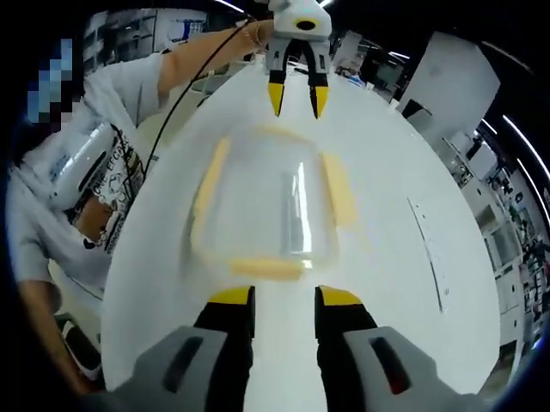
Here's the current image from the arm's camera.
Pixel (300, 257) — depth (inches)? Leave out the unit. 9.5
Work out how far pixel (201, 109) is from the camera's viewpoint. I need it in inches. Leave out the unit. 16.6
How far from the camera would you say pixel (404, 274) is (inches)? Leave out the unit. 10.3
